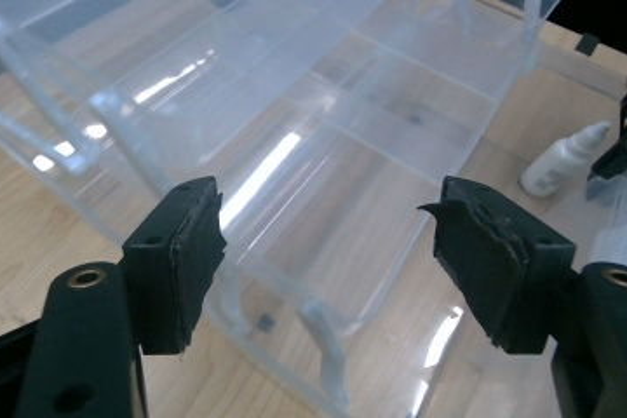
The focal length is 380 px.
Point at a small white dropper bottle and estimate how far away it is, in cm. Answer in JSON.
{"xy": [561, 159], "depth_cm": 31.2}
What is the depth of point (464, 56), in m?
0.451
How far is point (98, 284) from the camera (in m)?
0.069
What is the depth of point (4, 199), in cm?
30.6
